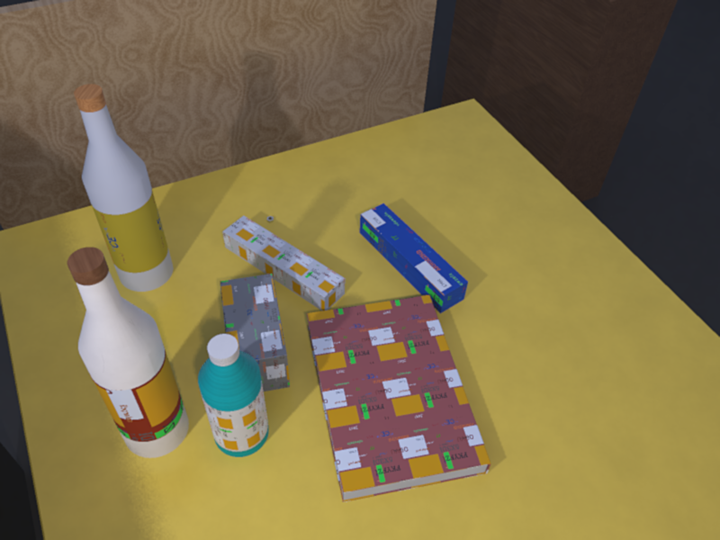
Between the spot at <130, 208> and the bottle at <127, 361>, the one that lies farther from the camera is the spot at <130, 208>.
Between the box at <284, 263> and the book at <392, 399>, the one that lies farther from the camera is the box.
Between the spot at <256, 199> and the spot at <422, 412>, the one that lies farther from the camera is the spot at <256, 199>.
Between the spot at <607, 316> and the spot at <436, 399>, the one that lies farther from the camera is the spot at <607, 316>.
